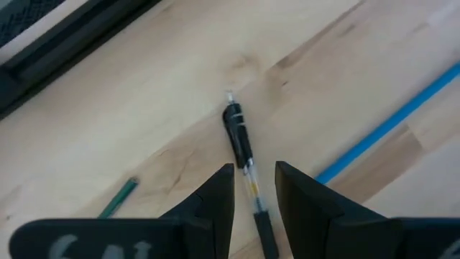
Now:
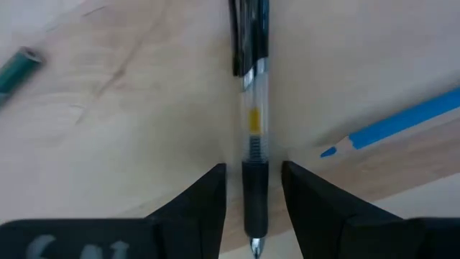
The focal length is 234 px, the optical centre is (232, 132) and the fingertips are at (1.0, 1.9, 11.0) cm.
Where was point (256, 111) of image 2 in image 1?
[254, 183]
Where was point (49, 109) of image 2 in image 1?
[141, 207]
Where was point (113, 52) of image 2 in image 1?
[173, 170]
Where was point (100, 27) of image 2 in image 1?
[166, 159]
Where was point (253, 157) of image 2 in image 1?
[259, 209]
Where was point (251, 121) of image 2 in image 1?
[252, 190]
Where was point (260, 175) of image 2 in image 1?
[265, 218]
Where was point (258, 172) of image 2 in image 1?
[263, 216]
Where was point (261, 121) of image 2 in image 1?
[258, 188]
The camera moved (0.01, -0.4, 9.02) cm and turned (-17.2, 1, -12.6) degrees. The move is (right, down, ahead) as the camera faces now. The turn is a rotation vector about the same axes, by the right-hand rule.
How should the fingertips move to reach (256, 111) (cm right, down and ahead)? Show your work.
Match in image 1: (254, 183)
Lens distortion: small, but the shift is too small to rely on once the turn is undone
Estimated depth ≈ 9.7 cm
Right of the camera = (x − centre x) × depth / focal length = (256 − 232) × 9.7 / 234 = 1.0 cm
Down from the camera = (y − centre y) × depth / focal length = (111 − 132) × 9.7 / 234 = -0.9 cm
From the fingertips = (right, down, depth) − fingertips = (1.0, -0.9, 9.7) − (1.0, 1.9, 11.0) = (0.0, -2.8, -1.3) cm
Between the fingers? no
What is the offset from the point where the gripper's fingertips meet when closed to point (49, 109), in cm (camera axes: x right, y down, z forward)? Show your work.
Match in image 1: (141, 207)
Lens distortion: small
Corrected for the turn = (141, 207) rotated by (17.2, -1, 12.6) degrees = (133, 114)
Parallax in x = 133 − 49 = 84 px
Pixels from centre = 133 − 232 = -99 px
Depth = (focal length × move right − pixels from centre × move ahead) / parallax = (234 × 0.01 − (-99) × 9.02) / 84 = (2.34 − (-892.98)) / 84 = 895.32 / 84 = 10.7 cm
Right of the camera = (x − centre x) × depth / focal length = (49 − 232) × 10.7 / 234 = -8.4 cm
Down from the camera = (y − centre y) × depth / focal length = (109 − 132) × 10.7 / 234 = -1.1 cm
From the fingertips = (right, down, depth) − fingertips = (-8.4, -1.1, 10.7) − (1.0, 1.9, 11.0) = (-9.4, -3.0, -0.3) cm
Between the fingers? no
